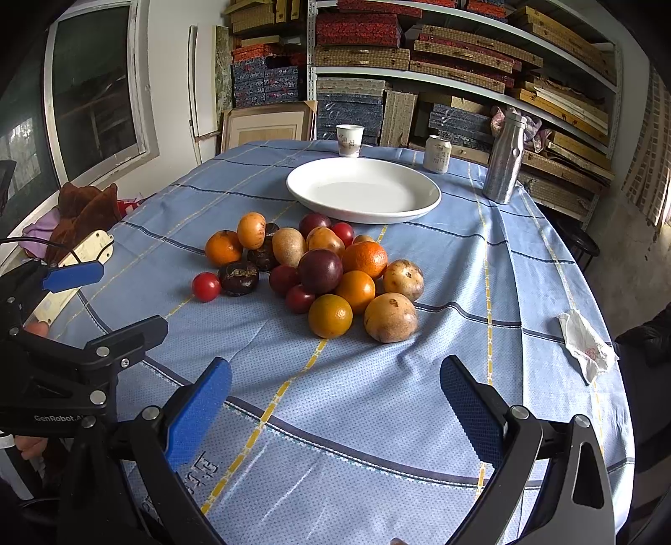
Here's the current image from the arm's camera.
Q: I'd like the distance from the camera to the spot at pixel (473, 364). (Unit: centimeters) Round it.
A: Maybe 20 centimeters.
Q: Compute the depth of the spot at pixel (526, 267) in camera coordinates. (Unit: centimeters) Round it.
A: 31 centimeters from the camera.
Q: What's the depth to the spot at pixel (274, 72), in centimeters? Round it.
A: Around 121 centimeters.
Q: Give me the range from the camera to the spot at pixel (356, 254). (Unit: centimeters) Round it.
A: Somewhere near 25 centimeters.
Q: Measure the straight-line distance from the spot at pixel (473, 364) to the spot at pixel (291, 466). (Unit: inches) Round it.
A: It comes to 7 inches.
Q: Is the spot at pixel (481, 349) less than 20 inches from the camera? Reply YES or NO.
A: YES
